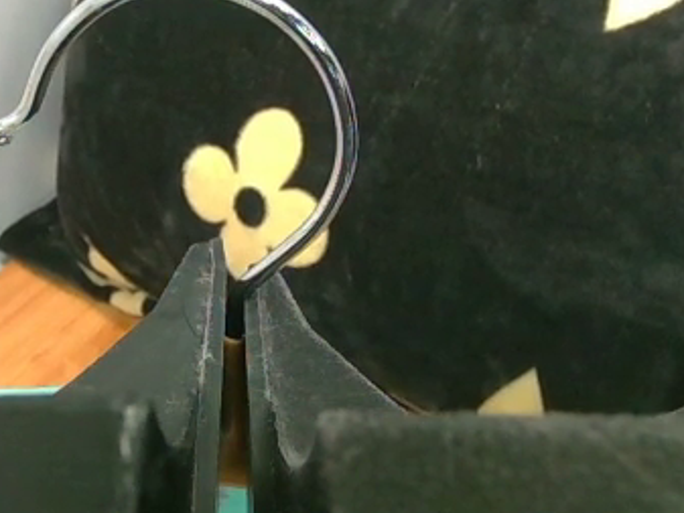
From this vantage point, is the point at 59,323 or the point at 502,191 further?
the point at 59,323

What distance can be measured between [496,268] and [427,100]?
94mm

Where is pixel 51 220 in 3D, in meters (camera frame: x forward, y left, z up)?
(0.721, 0.273, 0.034)

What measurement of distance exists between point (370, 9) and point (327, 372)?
14.93 inches

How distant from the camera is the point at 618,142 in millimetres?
387

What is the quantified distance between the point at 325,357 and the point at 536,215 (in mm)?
321

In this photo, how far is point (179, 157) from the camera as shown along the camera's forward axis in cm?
49.4

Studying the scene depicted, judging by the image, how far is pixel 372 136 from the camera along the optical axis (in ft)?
1.42

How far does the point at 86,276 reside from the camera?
26.37 inches

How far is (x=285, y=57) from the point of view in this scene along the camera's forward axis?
1.487 feet

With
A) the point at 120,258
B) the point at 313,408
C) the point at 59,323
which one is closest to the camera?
the point at 313,408

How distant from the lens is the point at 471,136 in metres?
0.41

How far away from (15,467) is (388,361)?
46.0cm

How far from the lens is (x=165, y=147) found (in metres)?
0.50

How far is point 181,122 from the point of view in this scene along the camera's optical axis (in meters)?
0.49

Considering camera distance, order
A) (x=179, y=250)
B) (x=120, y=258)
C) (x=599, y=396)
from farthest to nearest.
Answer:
(x=120, y=258), (x=179, y=250), (x=599, y=396)

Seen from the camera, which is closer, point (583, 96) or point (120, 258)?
point (583, 96)

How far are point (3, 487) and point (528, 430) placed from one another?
0.073ft

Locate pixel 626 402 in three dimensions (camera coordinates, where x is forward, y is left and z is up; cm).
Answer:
(41.5, -13.7, -7.0)

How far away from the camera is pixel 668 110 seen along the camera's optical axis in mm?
383

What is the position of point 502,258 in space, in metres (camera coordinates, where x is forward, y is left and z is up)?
(0.413, -0.079, 0.000)

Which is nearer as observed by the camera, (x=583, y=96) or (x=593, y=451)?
(x=593, y=451)

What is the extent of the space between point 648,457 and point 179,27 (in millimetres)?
489
